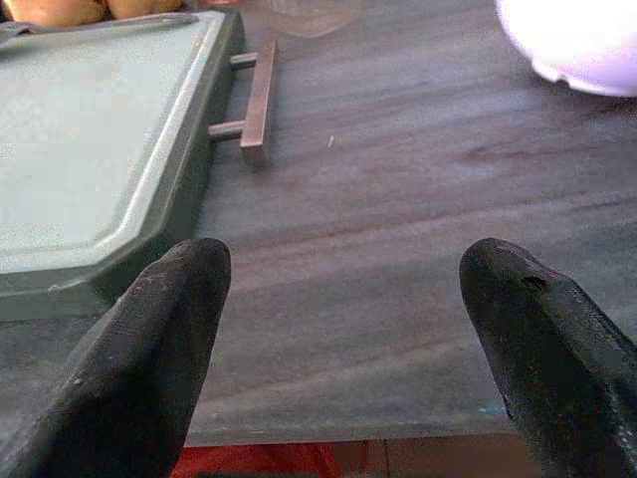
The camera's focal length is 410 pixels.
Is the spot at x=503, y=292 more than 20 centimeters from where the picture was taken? Nope.
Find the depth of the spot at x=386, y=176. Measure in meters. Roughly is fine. 0.19 meters.
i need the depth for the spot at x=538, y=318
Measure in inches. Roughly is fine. 3 inches.
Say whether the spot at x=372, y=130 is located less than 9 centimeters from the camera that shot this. Nope.
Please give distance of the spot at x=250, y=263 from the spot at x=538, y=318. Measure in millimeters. 112 millimeters.
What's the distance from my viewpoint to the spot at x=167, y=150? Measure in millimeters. 186 millimeters.
